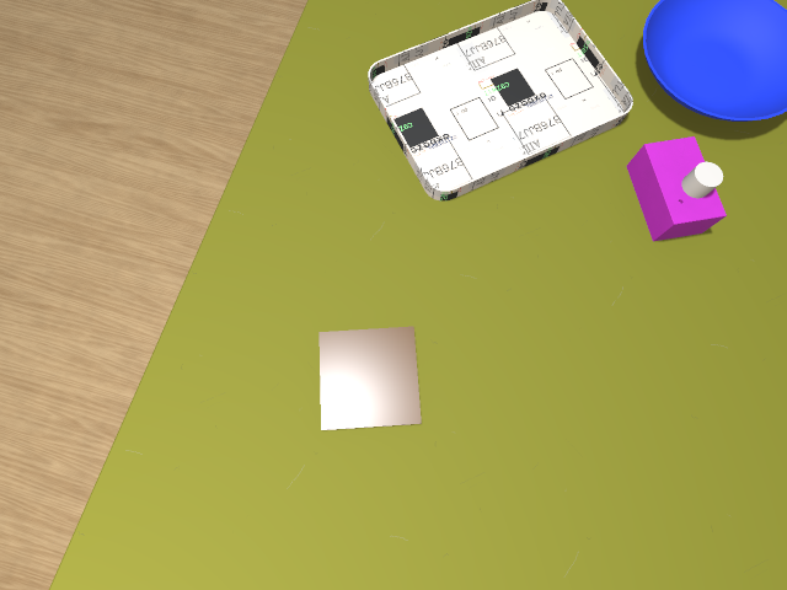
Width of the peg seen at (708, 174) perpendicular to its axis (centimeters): 2.5
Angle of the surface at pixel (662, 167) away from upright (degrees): 89
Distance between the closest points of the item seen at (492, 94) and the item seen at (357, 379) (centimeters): 13.5
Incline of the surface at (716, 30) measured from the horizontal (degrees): 25
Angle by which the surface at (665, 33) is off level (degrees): 33
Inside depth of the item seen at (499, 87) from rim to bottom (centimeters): 1.8
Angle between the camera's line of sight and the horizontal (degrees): 73
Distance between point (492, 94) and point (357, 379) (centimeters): 33.9
